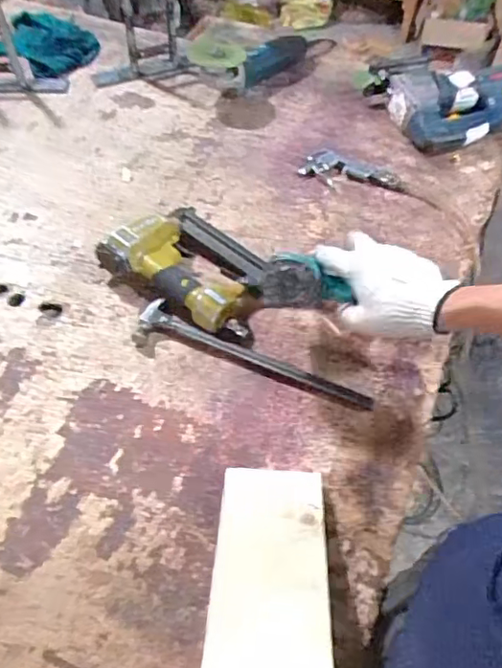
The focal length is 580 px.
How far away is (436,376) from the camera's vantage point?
27.61 inches

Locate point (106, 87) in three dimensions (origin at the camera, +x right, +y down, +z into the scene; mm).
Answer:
(-260, -445, 1056)

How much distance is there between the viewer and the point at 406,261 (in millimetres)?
582

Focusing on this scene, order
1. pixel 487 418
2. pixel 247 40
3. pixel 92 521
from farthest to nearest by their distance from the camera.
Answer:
pixel 487 418
pixel 247 40
pixel 92 521

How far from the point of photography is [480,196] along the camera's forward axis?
87.8 cm

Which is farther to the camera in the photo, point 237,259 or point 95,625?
point 237,259

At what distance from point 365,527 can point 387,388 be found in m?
0.168

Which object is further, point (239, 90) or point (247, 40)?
point (247, 40)

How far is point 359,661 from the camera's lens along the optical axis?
52.0cm

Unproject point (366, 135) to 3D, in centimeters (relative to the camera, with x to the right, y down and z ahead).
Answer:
(19.1, -32.8, 96.5)

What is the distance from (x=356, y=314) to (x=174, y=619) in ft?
1.106

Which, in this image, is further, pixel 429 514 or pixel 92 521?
pixel 429 514

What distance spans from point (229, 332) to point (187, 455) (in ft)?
0.512

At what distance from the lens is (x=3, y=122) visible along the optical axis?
1002 mm

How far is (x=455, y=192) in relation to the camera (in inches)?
34.81

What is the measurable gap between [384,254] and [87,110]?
0.685 metres

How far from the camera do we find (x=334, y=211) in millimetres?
870

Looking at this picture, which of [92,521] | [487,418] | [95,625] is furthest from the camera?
[487,418]

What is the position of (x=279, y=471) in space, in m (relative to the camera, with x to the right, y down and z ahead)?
(0.029, 0.142, 0.605)

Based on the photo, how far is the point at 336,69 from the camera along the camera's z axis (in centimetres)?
109.1

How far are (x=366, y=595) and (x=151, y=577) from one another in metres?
0.205

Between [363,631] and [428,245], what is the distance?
51.8 cm

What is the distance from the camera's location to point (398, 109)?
95.3 centimetres
